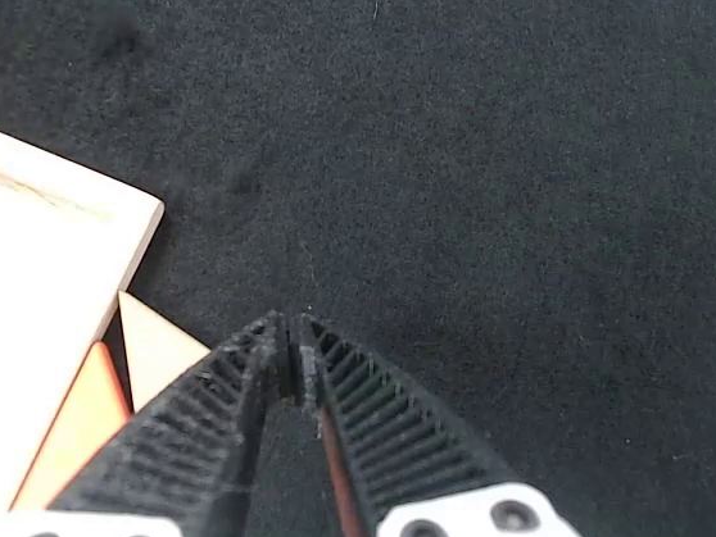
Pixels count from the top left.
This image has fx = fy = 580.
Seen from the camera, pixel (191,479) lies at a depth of 0.086 m.
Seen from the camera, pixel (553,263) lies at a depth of 0.186 m.
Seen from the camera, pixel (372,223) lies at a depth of 0.178 m.
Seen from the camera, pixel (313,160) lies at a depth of 0.178 m.
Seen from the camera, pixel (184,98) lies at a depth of 0.174 m.
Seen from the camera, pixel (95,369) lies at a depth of 0.153 m.
